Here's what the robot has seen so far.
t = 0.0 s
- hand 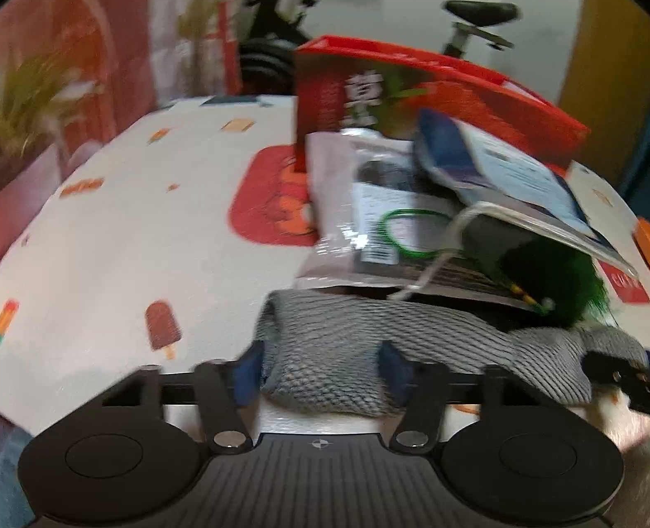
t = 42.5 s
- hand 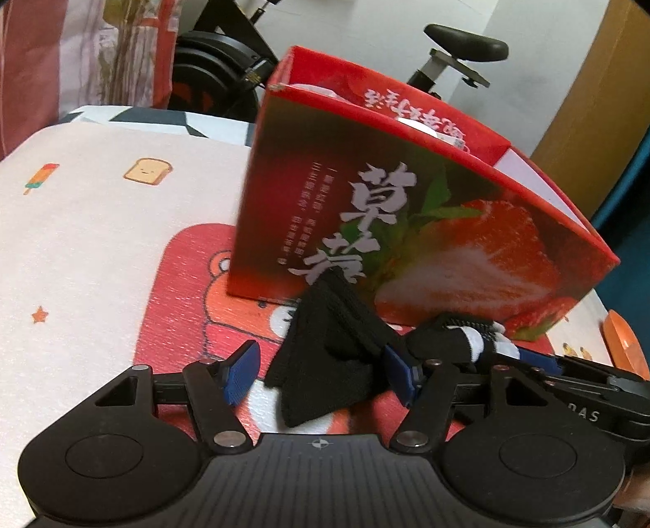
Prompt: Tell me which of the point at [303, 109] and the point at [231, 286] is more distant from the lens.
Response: point at [231, 286]

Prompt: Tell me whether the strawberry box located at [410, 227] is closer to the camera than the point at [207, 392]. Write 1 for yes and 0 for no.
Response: 0

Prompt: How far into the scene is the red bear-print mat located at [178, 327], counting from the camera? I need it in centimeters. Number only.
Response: 15.9

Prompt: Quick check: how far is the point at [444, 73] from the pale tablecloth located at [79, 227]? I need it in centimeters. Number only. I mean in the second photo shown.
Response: 120.0

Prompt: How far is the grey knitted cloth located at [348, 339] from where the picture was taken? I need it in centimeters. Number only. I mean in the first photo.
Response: 14.0

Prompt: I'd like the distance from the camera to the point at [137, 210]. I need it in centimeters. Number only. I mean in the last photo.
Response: 20.7

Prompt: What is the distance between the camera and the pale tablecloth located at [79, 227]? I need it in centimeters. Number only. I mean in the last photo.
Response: 17.4

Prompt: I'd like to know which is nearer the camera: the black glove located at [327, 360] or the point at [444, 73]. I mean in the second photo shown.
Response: black glove located at [327, 360]

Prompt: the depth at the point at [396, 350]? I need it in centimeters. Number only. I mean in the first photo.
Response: 11.9

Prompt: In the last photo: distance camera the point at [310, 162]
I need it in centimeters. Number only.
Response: 12.6

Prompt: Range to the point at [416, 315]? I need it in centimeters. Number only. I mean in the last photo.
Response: 20.5

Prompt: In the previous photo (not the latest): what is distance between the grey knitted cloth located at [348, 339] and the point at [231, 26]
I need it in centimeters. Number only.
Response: 86.4

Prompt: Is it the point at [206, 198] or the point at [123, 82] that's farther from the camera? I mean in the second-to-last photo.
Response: point at [123, 82]

